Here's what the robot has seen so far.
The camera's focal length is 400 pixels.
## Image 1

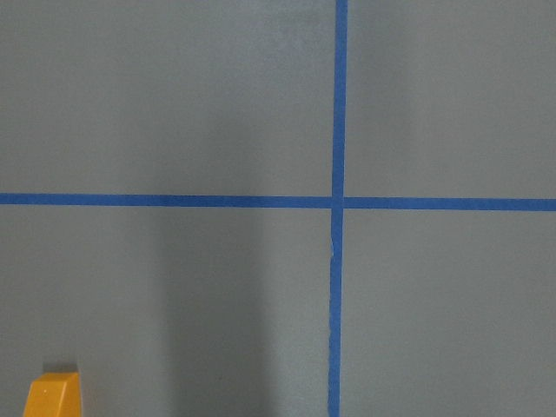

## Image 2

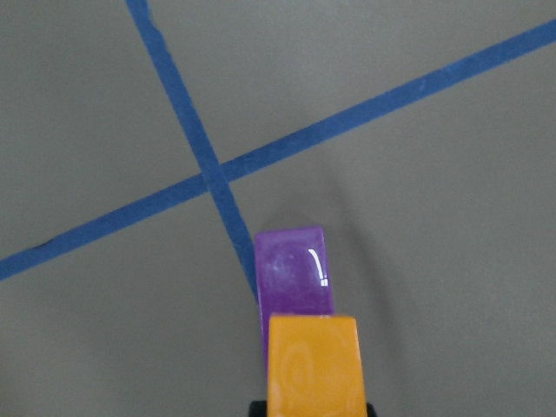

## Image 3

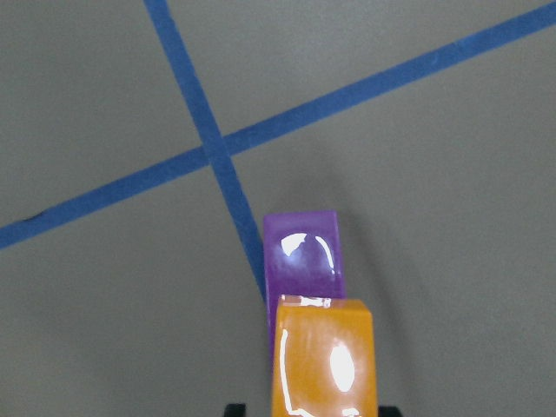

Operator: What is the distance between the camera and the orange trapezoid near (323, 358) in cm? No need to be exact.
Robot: approximately 13 cm
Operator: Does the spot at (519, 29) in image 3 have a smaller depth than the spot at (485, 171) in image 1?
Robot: yes
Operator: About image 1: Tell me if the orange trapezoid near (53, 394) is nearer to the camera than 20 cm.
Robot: no
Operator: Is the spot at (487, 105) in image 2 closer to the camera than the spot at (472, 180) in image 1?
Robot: yes
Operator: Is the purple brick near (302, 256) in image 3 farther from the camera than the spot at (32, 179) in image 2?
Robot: no
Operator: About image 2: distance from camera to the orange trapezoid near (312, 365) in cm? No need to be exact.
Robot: approximately 13 cm
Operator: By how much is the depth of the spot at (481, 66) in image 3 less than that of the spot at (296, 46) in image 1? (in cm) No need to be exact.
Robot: 16 cm
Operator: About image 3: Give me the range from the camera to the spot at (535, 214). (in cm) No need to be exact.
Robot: approximately 18 cm
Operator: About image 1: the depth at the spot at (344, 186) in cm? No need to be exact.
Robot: approximately 34 cm
